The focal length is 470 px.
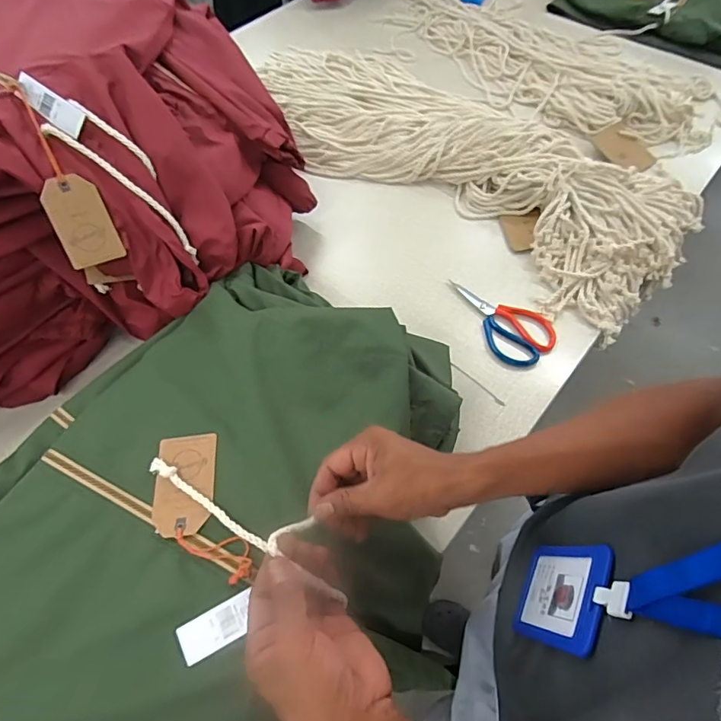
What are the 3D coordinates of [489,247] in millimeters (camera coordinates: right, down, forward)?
(230, -199, 813)

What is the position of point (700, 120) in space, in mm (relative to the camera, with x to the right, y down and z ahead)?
(735, -516, 965)

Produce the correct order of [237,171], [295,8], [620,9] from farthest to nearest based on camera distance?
[295,8], [620,9], [237,171]

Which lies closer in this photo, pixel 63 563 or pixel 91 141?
pixel 63 563

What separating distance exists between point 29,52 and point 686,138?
114.2 centimetres

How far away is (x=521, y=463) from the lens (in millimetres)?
369

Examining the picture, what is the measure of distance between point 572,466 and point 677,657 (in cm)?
17.7

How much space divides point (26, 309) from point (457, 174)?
720mm

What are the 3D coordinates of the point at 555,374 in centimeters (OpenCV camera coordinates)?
(29.0, 2.1, 67.3)

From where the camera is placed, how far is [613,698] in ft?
0.761

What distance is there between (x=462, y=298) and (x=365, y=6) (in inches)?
39.81

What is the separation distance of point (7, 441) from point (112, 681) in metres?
0.407

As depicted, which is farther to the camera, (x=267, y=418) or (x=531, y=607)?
(x=267, y=418)

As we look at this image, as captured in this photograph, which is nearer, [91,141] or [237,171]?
[91,141]

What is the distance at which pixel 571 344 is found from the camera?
0.696 meters

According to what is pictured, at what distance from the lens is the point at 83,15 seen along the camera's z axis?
63.9 cm

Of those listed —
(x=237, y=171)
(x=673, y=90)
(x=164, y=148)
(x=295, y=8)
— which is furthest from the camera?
(x=295, y=8)

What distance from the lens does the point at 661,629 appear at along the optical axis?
0.732 feet

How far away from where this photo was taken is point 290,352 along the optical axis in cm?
53.6

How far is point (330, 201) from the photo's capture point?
0.892 m

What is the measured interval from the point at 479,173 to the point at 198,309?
22.25 inches

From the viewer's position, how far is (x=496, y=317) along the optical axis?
728 millimetres

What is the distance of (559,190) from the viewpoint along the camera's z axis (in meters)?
0.781
